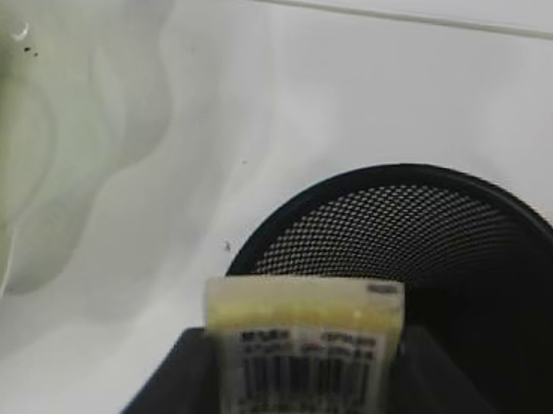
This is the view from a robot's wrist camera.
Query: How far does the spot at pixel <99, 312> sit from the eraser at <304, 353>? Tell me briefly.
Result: Estimated: 7.7 inches.
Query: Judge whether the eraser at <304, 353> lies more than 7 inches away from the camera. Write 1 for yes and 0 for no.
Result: 0
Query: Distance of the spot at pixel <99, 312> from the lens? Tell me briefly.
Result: 11.6 inches or so.
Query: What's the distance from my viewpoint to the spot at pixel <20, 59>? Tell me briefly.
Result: About 13.9 inches.
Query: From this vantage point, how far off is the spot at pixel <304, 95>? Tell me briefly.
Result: Looks like 12.1 inches.
